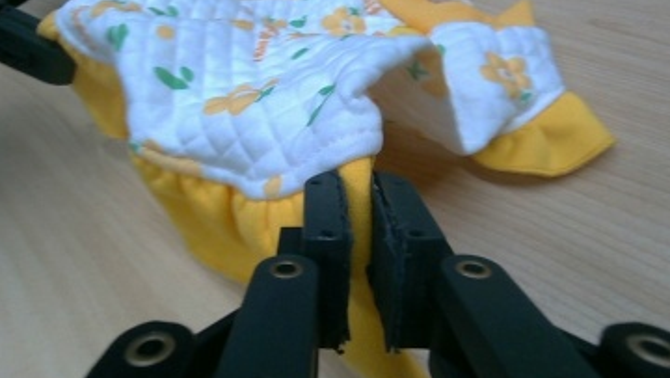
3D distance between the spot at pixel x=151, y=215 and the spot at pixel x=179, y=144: 102 mm
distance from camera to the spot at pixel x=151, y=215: 231 mm
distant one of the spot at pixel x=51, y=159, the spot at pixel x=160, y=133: The spot at pixel x=51, y=159
